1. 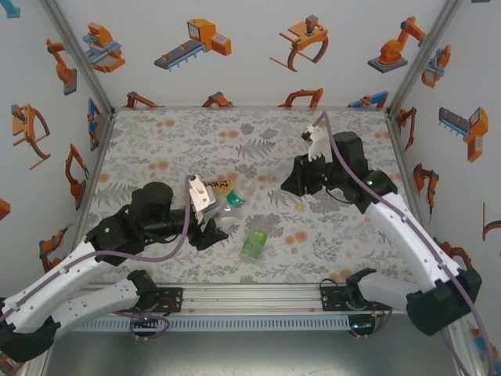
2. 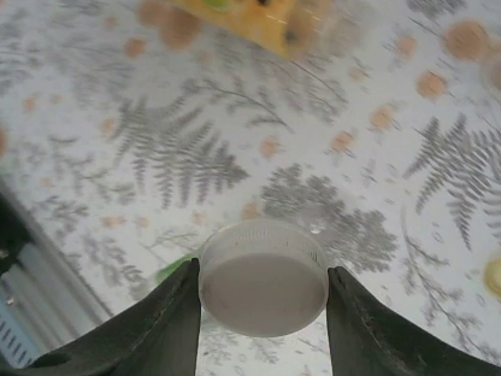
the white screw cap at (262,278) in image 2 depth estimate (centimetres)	13.4
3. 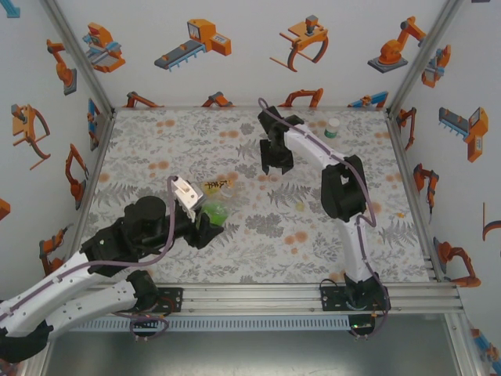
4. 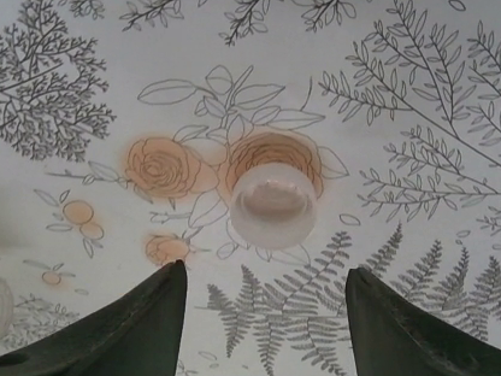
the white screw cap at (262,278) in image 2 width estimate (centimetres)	3.7
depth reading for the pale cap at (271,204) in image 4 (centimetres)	18.3
